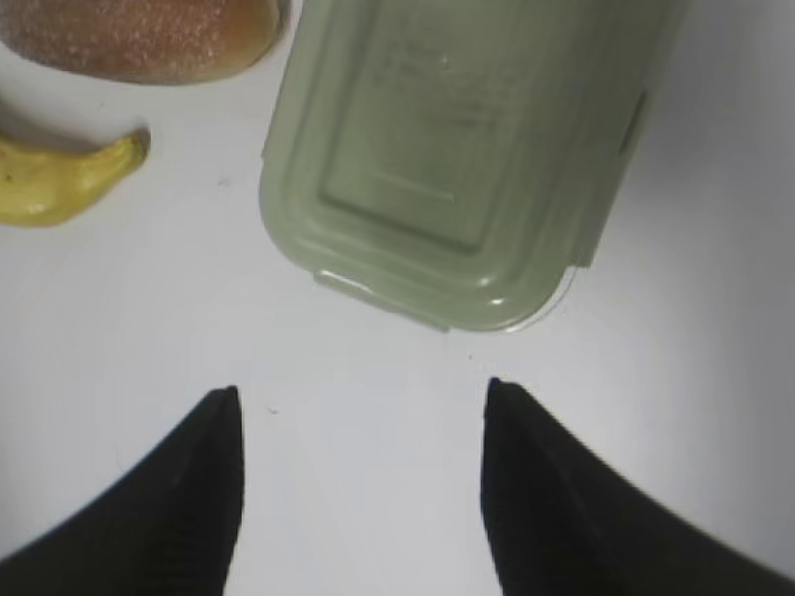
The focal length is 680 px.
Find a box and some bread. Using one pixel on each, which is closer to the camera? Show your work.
Box: pixel (474, 148), depth ≈ 20.2 cm
Bread: pixel (140, 28), depth ≈ 24.1 cm
Depths: 20.2 < 24.1
Closer: box
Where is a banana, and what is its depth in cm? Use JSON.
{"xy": [14, 169], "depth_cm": 29.4}
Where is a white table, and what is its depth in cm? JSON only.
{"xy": [84, 344], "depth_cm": 32.9}
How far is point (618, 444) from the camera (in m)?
0.254
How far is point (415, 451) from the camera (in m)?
0.280
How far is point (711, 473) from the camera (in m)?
0.245
